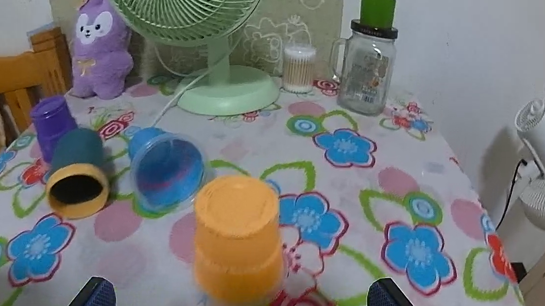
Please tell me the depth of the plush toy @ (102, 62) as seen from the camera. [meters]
Roughly 0.462 meters from the viewpoint.

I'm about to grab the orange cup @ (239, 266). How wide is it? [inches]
It's about 2.2 inches across.

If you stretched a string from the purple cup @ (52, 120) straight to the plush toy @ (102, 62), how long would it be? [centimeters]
The distance is about 19.9 centimeters.

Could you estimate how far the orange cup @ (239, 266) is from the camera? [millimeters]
It's roughly 188 millimeters from the lens.

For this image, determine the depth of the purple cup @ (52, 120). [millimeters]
322 millimeters, roughly.

